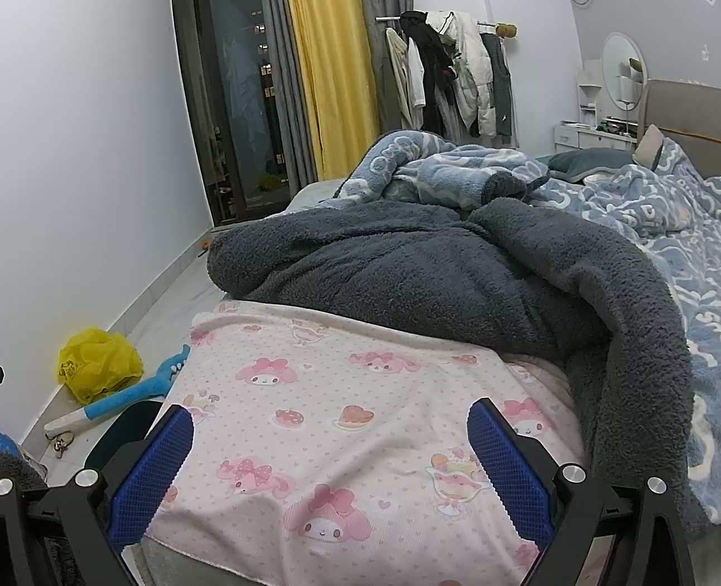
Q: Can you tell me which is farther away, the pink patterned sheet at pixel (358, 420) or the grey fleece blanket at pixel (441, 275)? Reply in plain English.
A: The more distant is the grey fleece blanket.
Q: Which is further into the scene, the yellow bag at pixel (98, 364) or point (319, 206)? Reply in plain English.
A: I'd go with the yellow bag at pixel (98, 364).
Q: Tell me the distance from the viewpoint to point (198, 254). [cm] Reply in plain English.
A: It's roughly 216.2 centimeters from the lens.
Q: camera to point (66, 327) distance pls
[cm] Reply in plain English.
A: Roughly 94.9 centimeters.
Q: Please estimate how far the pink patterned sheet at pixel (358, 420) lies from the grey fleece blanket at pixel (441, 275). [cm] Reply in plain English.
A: About 20.0 centimeters apart.
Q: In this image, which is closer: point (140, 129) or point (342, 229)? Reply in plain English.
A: Point (342, 229) is nearer the lens.
